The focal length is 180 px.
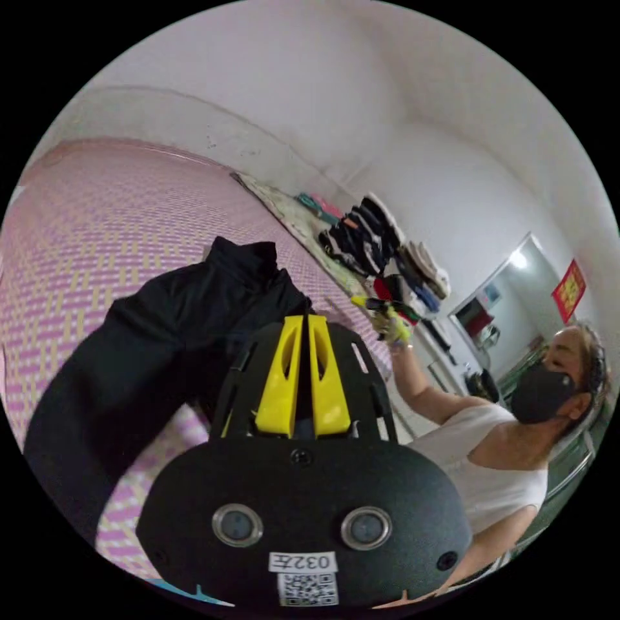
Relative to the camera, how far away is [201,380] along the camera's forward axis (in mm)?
218

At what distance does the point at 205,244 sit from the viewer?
1.405 feet

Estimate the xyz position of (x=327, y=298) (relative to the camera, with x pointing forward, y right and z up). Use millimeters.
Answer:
(644, 53, 67)

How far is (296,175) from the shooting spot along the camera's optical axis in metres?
1.447

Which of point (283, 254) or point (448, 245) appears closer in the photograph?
point (283, 254)

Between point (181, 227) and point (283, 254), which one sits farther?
point (283, 254)

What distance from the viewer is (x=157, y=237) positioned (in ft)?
1.069

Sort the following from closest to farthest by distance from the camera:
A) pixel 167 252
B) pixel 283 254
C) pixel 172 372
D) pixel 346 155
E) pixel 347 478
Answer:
pixel 347 478 → pixel 172 372 → pixel 167 252 → pixel 283 254 → pixel 346 155

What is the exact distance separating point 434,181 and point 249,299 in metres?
2.158

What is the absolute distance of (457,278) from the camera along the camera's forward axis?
1.426 metres

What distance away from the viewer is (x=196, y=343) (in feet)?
0.776

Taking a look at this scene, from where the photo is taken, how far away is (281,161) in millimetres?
1234

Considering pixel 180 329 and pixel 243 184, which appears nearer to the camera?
pixel 180 329

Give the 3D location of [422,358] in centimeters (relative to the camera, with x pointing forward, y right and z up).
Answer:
(140.9, 96.5, -36.1)

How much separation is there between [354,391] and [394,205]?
84.99 inches

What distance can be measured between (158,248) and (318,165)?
1813 millimetres

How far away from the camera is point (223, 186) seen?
2.735 ft

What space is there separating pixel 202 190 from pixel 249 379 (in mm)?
966

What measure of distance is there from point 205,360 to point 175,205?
584 millimetres

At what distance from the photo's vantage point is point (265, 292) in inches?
16.30

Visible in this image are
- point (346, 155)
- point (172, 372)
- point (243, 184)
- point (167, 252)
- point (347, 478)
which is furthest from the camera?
point (346, 155)

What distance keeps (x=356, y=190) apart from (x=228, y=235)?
1.955 m

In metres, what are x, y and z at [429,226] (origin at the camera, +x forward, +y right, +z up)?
(1.472, 1.173, 0.905)
